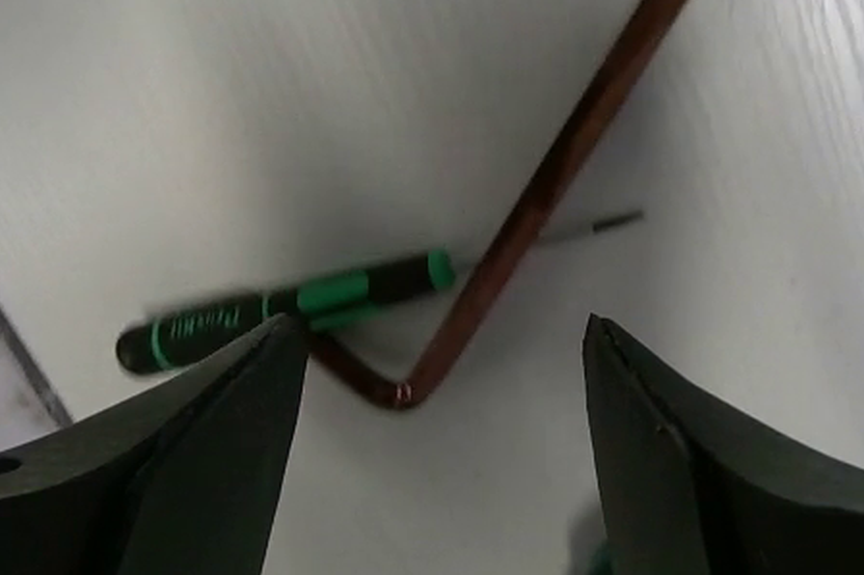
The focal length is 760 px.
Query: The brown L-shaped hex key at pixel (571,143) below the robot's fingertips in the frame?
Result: No
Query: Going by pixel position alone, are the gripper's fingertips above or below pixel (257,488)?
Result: Above
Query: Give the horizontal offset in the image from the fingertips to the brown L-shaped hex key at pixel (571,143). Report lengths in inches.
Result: Right by 1.1 in
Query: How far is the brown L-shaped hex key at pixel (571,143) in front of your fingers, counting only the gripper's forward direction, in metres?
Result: Around 0.045 m
